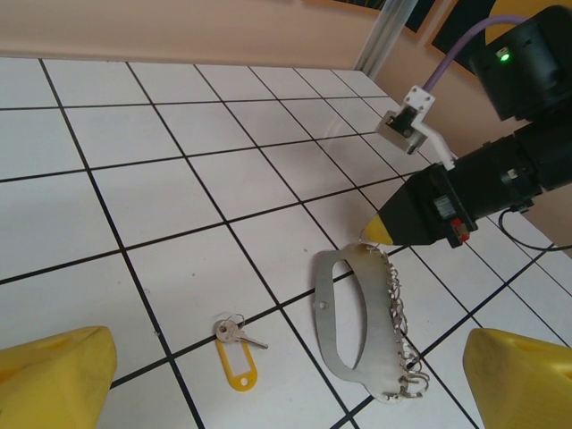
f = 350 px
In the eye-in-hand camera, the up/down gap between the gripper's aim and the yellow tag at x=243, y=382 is 15.1 centimetres down.
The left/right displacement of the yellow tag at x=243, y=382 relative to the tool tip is 3.2 centimetres to the left.
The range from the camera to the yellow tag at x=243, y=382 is 25.7 centimetres.
